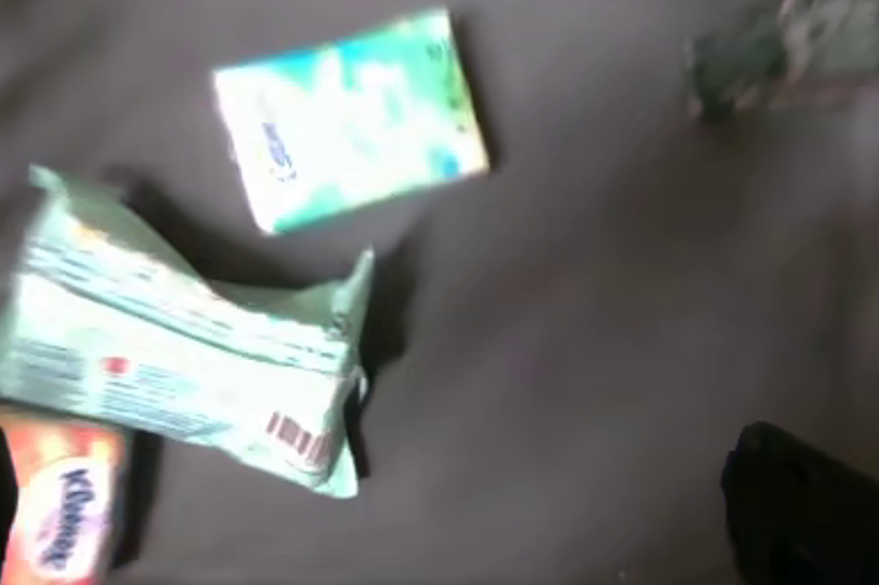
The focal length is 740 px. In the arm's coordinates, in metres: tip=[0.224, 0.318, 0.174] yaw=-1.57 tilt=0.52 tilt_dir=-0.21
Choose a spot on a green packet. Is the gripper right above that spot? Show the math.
Green packet: at (137, 344)
Spot straight below the gripper: (311, 350)
Offset right in the picture: about -0.048 m
Offset up in the picture: about 0.001 m
Picture right, in the arm's axes = (cos(yaw), sin(yaw)) = (cos(-1.57), sin(-1.57)) = (0.001, -1.000)
Picture up, in the arm's axes = (-sin(yaw), cos(yaw)) = (1.000, 0.001)
Move = offset right * picture right + offset up * picture up = -0.048 * (0.001, -1.000) + 0.001 * (1.000, 0.001) = (0.001, 0.048) m
Target = tip + move = (0.224, 0.318) + (0.001, 0.048) = (0.225, 0.366) m
Distance to move = sqrt(0.001^2 + 0.048^2) = 0.048 m
Lined up (within 0.02 m)? 0.048 >= 0.02, so no
